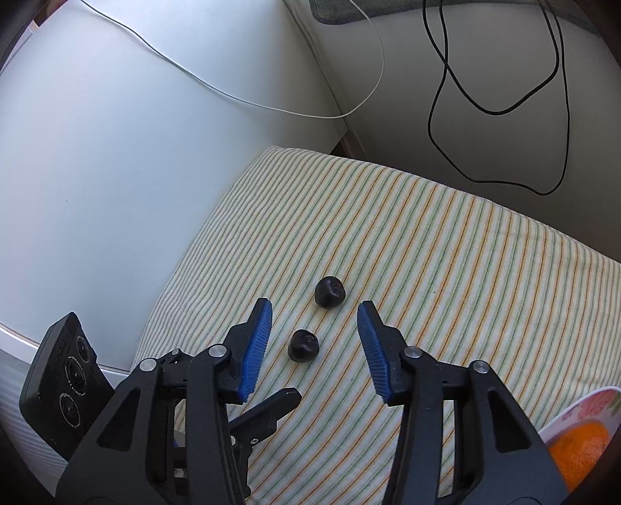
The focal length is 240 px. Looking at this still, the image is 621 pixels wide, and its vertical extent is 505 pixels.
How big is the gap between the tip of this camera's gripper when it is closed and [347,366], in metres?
0.061

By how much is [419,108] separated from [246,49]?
26.6 centimetres

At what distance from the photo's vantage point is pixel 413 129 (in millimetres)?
337

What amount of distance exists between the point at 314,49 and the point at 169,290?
43.6 centimetres

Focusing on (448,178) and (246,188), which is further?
(448,178)

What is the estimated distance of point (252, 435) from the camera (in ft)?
0.316

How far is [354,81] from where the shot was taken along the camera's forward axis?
32.4 cm

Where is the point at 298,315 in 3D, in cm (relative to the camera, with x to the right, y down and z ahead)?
(-1.0, 5.6, 18.9)

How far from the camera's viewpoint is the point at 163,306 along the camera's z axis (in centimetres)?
26.5

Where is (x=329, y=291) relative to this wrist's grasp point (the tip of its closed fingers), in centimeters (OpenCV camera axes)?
(1.2, -0.3, 4.3)

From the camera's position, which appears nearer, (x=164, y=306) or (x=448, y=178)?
(x=164, y=306)

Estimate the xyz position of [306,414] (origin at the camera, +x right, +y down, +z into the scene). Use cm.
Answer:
(-0.3, 12.6, 14.7)

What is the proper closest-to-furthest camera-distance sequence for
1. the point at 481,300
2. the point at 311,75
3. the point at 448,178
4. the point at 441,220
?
the point at 481,300
the point at 441,220
the point at 311,75
the point at 448,178

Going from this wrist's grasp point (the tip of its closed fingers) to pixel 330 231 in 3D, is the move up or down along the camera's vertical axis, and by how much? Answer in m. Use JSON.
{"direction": "up", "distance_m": 0.049}

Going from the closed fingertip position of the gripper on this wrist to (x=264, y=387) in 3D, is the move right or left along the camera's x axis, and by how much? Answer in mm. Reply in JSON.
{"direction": "left", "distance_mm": 40}

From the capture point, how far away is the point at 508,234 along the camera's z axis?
0.141 m

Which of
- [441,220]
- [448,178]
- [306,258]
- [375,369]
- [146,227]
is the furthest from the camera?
[448,178]

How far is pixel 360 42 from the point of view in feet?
0.806

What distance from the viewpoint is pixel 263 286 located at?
8.50 inches

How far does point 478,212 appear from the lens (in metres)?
0.160

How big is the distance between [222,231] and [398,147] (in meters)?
0.337

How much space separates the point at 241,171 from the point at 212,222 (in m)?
0.087

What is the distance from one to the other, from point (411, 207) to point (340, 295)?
9.4 cm

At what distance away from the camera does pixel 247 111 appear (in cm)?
28.9

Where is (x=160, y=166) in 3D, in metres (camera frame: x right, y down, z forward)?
(-0.180, -0.094, 0.233)

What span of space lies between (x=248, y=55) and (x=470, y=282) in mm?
367

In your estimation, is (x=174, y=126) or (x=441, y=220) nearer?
(x=441, y=220)
